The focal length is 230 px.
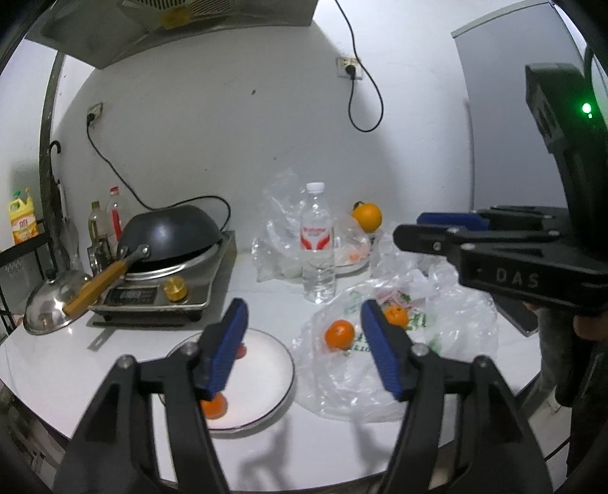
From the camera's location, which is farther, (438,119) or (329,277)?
(438,119)

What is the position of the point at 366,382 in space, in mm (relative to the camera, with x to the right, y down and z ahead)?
(81, 172, 247)

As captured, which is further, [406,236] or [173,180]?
[173,180]

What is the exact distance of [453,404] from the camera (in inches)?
7.10

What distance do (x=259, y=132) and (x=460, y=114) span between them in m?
0.85

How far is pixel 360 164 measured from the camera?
2.430 ft

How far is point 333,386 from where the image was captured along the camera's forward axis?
230mm

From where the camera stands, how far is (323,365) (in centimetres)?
26.4

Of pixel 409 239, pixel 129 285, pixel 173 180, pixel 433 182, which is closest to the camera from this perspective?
pixel 409 239

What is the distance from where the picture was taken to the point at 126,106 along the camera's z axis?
0.56m

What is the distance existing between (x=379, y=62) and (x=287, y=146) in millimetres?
494

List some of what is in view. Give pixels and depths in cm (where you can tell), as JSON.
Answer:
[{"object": "tangerine", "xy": [215, 409], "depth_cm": 18.9}, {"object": "clear plastic bag", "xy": [342, 384]}, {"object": "steel lid", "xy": [49, 308]}, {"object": "large orange", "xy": [367, 217], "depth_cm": 67.5}, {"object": "plate", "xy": [262, 365], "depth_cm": 28.2}, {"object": "water bottle", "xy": [317, 243]}]

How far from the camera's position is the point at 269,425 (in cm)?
19.5

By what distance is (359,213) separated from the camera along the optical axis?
688 millimetres

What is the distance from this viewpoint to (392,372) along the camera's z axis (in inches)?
2.76

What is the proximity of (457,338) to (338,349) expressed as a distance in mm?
189

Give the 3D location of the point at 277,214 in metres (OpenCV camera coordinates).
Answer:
(-0.052, -0.068, 0.498)

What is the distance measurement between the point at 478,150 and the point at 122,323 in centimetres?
106.3
